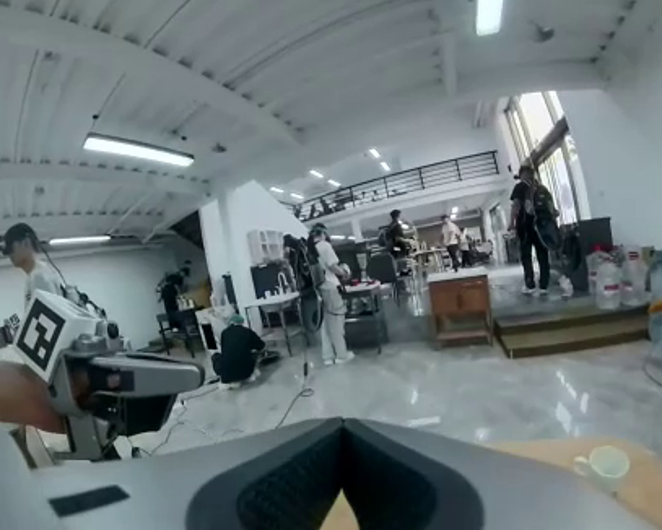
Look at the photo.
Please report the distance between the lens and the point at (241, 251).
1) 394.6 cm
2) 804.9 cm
1)

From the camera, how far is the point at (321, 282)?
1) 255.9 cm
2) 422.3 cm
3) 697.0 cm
1)

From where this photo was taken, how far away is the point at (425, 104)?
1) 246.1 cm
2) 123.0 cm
1)

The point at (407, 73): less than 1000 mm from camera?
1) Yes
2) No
2)

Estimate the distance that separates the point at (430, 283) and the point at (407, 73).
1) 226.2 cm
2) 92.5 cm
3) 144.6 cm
1)

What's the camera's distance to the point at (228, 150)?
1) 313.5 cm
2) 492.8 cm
1)

